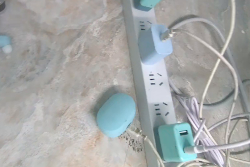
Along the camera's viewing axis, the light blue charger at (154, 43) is 28.3 centimetres out.
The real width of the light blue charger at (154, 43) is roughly 4.7 centimetres.
